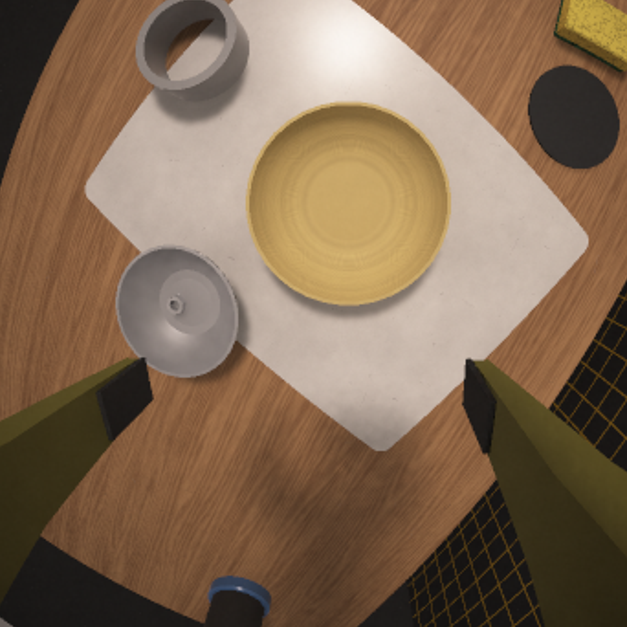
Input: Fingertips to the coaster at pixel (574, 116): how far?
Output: The distance separating the coaster from the fingertips is 371 mm.
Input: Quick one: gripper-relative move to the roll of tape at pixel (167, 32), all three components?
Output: Using the gripper's own axes, the move from the fingertips to the roll of tape is 163 mm left, 217 mm up and 234 mm forward.
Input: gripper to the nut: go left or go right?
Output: The nut lies to the gripper's left.
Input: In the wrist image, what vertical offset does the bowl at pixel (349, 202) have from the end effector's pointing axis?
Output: Measured in the wrist cam image, the bowl at pixel (349, 202)'s vertical distance from the end effector's aim line is 50 mm up.
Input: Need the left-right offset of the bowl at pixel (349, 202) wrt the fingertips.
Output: The lateral offset of the bowl at pixel (349, 202) from the gripper fingertips is 4 mm right.
